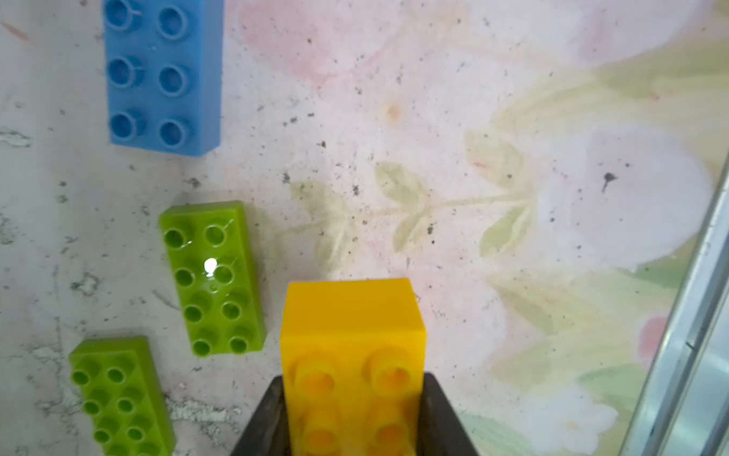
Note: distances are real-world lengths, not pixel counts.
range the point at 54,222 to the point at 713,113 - 270 millimeters
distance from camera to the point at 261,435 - 76 millimeters
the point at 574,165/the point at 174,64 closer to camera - the point at 174,64
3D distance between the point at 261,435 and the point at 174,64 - 100 millimeters
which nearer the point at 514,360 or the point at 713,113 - the point at 713,113
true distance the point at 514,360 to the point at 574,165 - 90 millimeters
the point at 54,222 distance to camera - 150 millimeters
